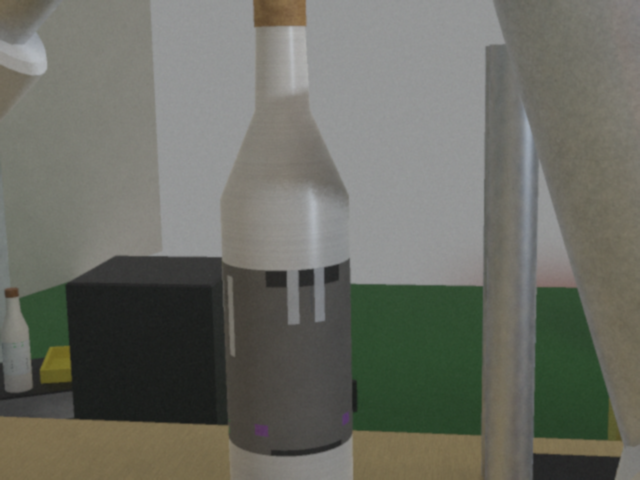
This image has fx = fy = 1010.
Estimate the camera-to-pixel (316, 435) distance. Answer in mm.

583 mm

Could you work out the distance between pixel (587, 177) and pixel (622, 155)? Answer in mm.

10 mm

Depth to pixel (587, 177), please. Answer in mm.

219 mm

